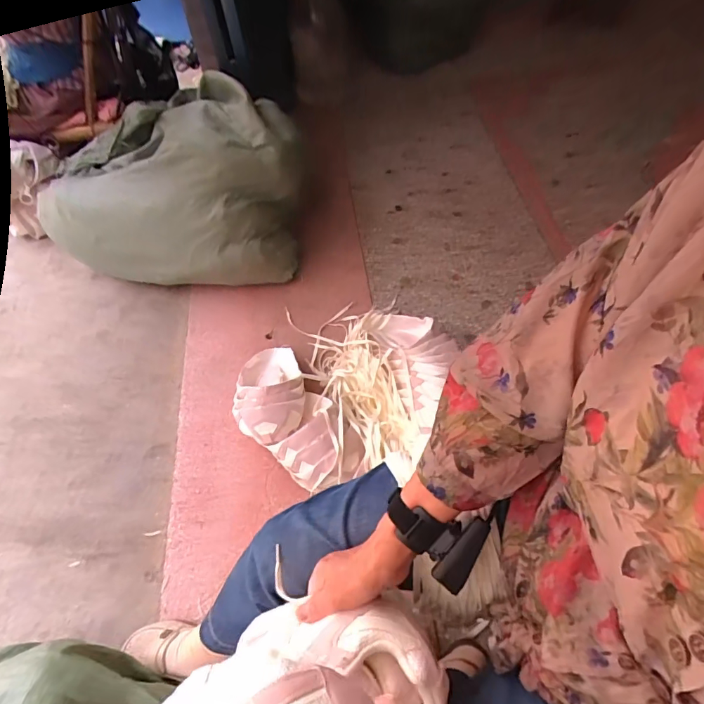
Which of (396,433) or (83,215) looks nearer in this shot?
(396,433)

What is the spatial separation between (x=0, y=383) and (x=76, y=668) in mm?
855

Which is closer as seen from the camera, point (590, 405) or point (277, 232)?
point (590, 405)

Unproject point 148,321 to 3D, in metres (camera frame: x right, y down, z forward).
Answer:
(-0.584, -0.088, 1.218)

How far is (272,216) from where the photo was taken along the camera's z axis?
1.111m

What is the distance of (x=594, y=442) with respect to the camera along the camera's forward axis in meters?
0.237

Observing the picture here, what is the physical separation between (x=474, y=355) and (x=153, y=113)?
1.158m

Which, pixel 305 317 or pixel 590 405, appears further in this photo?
pixel 305 317

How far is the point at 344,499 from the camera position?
0.488 meters

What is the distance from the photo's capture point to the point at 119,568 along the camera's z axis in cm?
86.3

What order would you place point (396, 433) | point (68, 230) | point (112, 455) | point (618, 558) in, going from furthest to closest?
1. point (68, 230)
2. point (112, 455)
3. point (396, 433)
4. point (618, 558)

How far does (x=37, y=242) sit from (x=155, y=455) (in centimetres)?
95.2

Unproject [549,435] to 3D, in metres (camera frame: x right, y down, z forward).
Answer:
(0.149, 0.063, 0.320)

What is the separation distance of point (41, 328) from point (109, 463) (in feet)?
1.837

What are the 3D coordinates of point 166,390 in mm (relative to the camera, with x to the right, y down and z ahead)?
(-470, 99, 1077)

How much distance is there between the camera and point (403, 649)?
0.361 meters

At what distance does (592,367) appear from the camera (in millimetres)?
234

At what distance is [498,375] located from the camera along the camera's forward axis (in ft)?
1.121

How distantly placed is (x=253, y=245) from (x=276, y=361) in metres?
0.308

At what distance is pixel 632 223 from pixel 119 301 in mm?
1311

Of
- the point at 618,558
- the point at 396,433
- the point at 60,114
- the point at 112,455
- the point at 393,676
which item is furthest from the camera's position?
the point at 60,114

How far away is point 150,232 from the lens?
1066 millimetres

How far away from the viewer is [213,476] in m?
0.929
